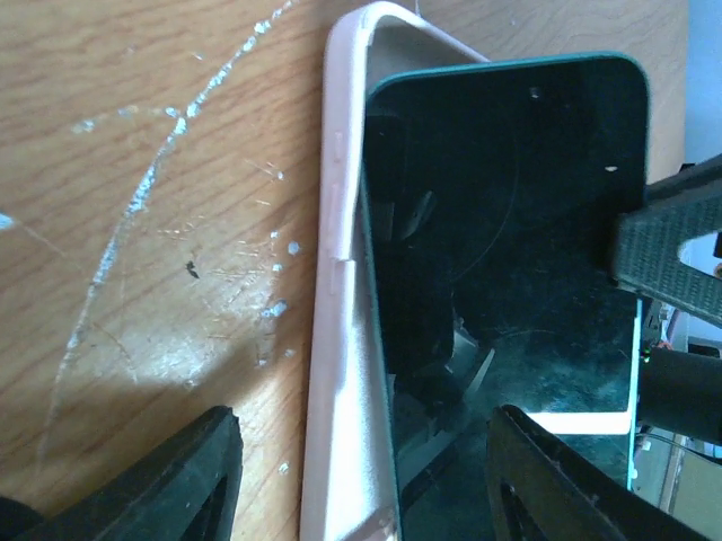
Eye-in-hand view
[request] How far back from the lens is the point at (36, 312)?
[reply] Approx. 2.8 inches
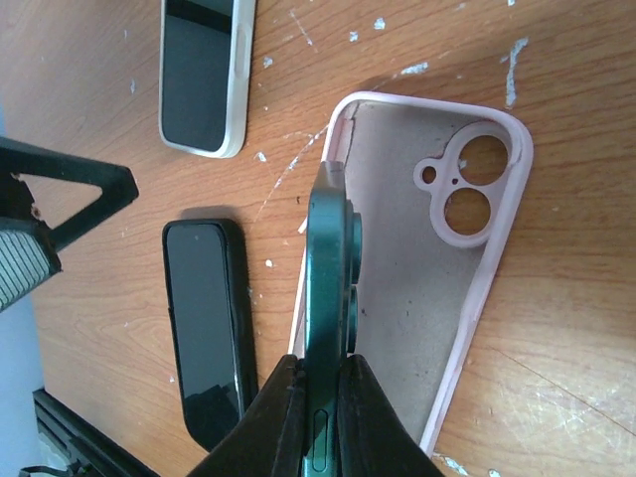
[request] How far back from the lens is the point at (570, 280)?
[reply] Approx. 4.6 inches
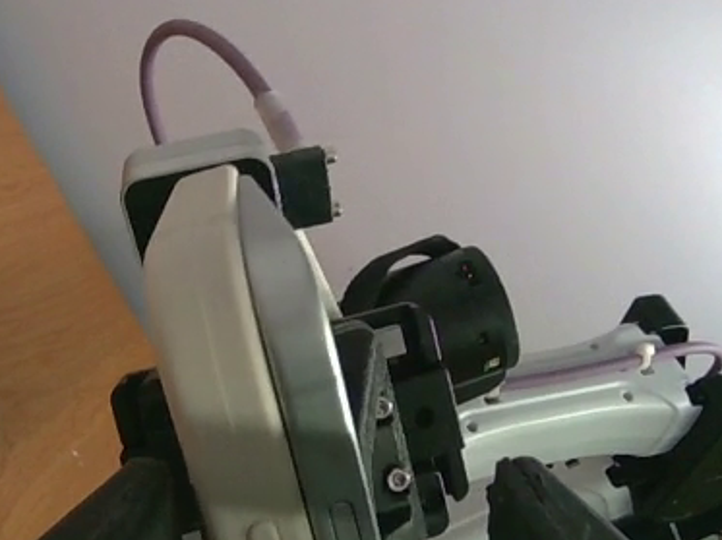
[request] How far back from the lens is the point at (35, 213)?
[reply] Approx. 27.4 inches
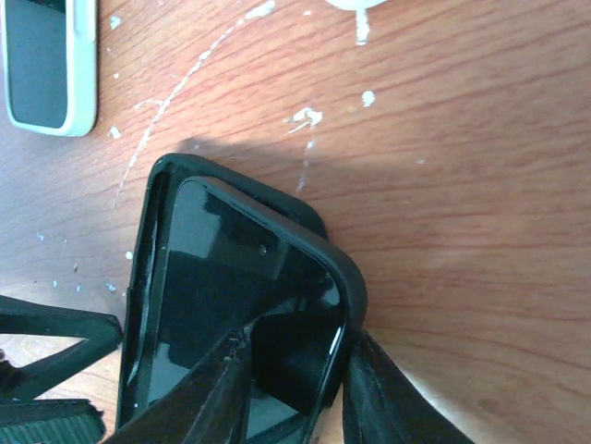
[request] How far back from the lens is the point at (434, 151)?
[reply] Approx. 3.4 inches
